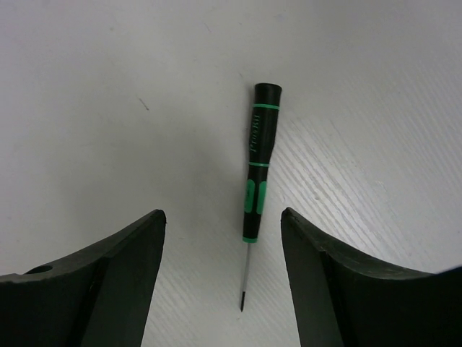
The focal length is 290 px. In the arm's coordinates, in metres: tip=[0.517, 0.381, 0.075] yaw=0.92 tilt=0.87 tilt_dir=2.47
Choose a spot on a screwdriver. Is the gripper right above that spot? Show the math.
Screwdriver: at (267, 97)
Spot straight below the gripper: (223, 205)
Error right in the picture ≈ 0.027 m
Error up in the picture ≈ 0.065 m
Picture right, in the arm's axes = (cos(yaw), sin(yaw)) = (cos(0.92), sin(0.92)) = (0.606, 0.796)
Picture up, in the arm's axes = (-sin(yaw), cos(yaw)) = (-0.796, 0.606)
Move = error right × picture right + error up × picture up = 0.027 × (0.606, 0.796) + 0.065 × (-0.796, 0.606) = (-0.035, 0.061) m
Goal = tip + move = (0.517, 0.381) + (-0.035, 0.061) = (0.482, 0.442) m
Distance to move = √((-0.035)² + 0.061²) = 0.070 m
Lined up (within 0.02 m)? 0.070 ≥ 0.02, so no
